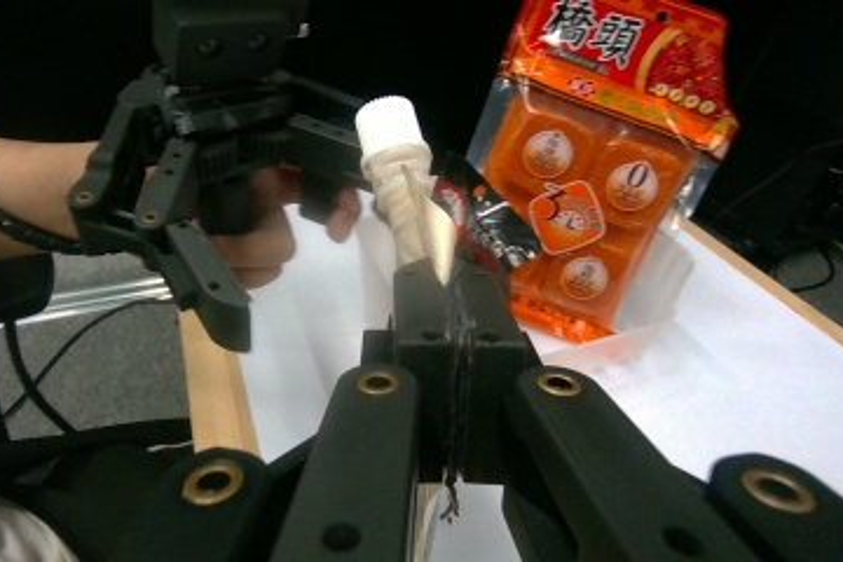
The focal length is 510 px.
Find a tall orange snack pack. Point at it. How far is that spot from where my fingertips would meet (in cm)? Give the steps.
Where the fingertips would meet: at (427, 310), depth ≈ 11.2 cm
Tall orange snack pack: at (607, 125), depth ≈ 37.9 cm
Ahead = object depth - fingertip depth = 37.9 - 11.2 = 26.7 cm
Right of the fingertips ≈ 15.6 cm
Down from the fingertips ≈ -12.3 cm
Total distance = √(ahead² + right² + down²) = √(26.7² + 15.6² + (-12.3)²) = 33.3 cm
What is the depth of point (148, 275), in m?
1.424
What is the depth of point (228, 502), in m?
0.054
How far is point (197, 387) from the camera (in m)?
0.391
